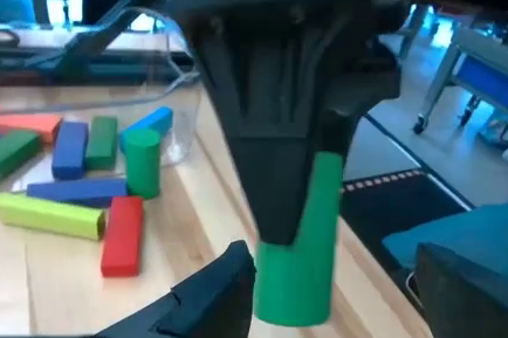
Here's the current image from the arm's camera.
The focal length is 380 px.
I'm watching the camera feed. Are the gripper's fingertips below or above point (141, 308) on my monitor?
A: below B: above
B
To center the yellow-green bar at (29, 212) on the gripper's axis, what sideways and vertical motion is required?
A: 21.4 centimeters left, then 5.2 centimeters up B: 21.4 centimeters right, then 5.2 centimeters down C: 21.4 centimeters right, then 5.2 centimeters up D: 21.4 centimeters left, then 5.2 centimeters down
D
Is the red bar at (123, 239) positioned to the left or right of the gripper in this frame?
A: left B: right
A
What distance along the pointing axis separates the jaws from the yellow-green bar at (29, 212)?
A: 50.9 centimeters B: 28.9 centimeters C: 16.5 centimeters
C
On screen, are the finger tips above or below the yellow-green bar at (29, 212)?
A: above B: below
B
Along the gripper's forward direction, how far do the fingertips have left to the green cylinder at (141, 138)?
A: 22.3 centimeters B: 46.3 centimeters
A
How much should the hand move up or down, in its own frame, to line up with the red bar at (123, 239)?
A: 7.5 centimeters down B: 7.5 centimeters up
A
